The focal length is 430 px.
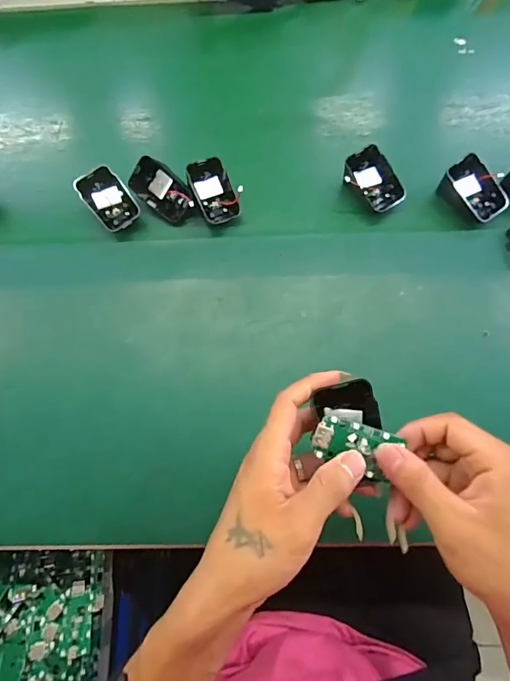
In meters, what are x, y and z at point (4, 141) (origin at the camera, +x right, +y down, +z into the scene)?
(-0.317, -0.253, 0.523)

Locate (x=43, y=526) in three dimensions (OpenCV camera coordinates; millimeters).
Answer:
(-199, 173, 411)

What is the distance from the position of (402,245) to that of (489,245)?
0.09 metres

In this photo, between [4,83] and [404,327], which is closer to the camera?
[404,327]

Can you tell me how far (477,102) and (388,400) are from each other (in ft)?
1.33

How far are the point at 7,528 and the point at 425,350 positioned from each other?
432mm

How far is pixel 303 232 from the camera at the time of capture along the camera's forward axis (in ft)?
1.56

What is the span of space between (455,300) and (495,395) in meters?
0.10

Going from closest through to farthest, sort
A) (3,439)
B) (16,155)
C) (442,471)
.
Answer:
(442,471) < (3,439) < (16,155)

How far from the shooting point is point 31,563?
0.47 metres

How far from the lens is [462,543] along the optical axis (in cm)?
25.7

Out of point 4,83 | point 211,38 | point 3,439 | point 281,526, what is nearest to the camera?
point 281,526

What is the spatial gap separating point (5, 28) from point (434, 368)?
0.87 metres

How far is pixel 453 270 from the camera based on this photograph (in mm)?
445

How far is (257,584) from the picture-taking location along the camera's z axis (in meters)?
0.24

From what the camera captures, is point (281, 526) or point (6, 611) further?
point (6, 611)

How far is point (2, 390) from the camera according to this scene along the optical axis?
1.386ft

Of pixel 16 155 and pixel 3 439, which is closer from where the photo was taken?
pixel 3 439

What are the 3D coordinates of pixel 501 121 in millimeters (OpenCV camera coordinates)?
(304, -271, 520)

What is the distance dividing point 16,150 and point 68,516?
43.2 cm

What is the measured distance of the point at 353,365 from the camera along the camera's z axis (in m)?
0.43

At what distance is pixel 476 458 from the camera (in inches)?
10.50

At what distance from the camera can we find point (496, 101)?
0.53m
